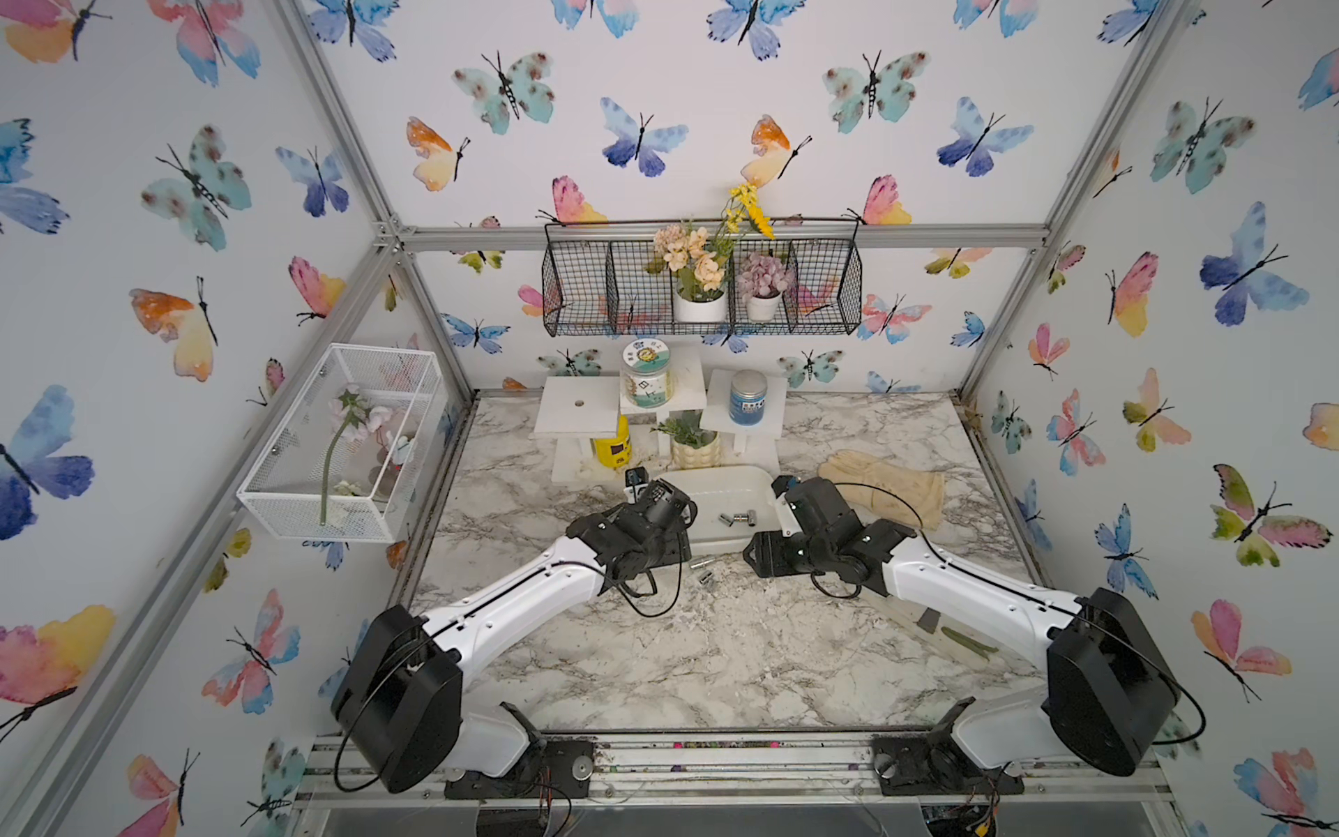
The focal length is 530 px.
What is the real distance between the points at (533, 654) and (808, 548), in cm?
48.7
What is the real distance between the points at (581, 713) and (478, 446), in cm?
60.4
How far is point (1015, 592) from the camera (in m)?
0.49
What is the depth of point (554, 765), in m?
0.76
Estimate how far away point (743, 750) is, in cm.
78.2
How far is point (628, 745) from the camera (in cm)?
78.4
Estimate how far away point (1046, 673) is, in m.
0.47
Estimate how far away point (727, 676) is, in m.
0.84
